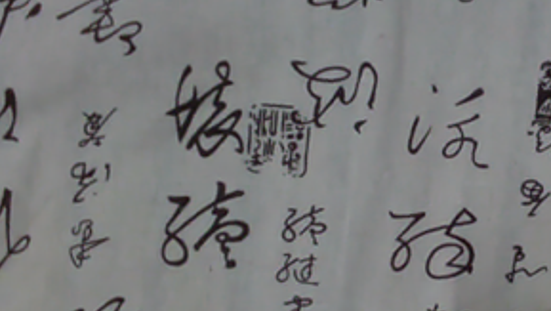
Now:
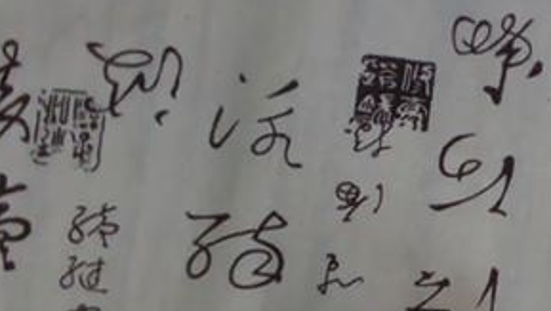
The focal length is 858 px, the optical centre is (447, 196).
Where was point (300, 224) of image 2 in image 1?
[488, 219]
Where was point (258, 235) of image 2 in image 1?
[450, 230]
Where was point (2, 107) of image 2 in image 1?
[217, 122]
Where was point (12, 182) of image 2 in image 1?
[230, 189]
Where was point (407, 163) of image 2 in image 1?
out of view
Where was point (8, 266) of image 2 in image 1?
[230, 264]
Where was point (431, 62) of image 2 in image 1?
out of view
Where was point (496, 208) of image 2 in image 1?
out of view
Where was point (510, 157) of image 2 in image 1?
out of view
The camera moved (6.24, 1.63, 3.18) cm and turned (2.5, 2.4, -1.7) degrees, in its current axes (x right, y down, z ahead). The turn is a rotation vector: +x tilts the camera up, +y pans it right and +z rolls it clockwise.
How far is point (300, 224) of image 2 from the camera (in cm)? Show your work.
Match in image 1: (488, 219)
Lens distortion: small
With the camera's turn undone = (488, 219) rotated by (-2.5, -2.4, 1.7) degrees = (451, 257)
Parallax in x = 451 - 300 = 151 px
Pixels from centre = 451 - 447 = 4 px
Depth = (focal length * move right - pixels from centre * move ahead) / parallax = (858 * 6.24 - 4 * 3.18) / 151 = (5353.92 - 12.72) / 151 = 5341.2 / 151 = 35.4 cm
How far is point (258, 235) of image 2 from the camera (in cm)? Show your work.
Match in image 1: (450, 230)
Lens distortion: small
With the camera's turn undone = (450, 230) rotated by (-2.5, -2.4, 1.7) degrees = (412, 267)
Parallax in x = 412 - 258 = 154 px
Pixels from centre = 412 - 447 = -35 px
Depth = (focal length * move right - pixels from centre * move ahead) / parallax = (858 * 6.24 - (-35) * 3.18) / 154 = (5353.92 - (-111.3)) / 154 = 5465.22 / 154 = 35.5 cm
